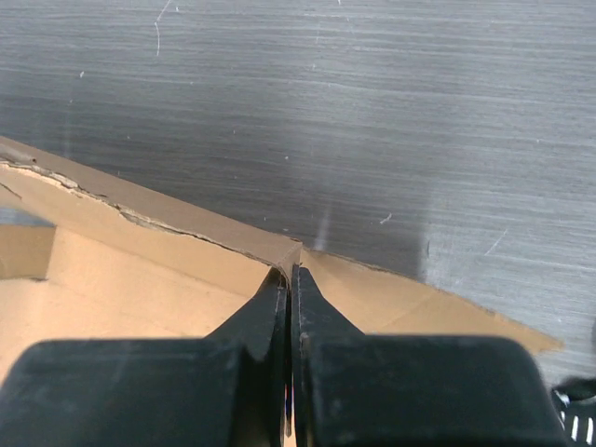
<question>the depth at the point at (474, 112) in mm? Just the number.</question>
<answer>296</answer>
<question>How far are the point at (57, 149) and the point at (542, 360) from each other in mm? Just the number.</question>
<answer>488</answer>
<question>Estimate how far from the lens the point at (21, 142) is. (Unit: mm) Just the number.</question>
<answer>365</answer>
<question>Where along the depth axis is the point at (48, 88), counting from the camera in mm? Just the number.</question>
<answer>355</answer>
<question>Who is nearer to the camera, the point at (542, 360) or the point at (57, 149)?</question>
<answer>point at (542, 360)</answer>
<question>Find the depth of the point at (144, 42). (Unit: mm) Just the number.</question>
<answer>334</answer>
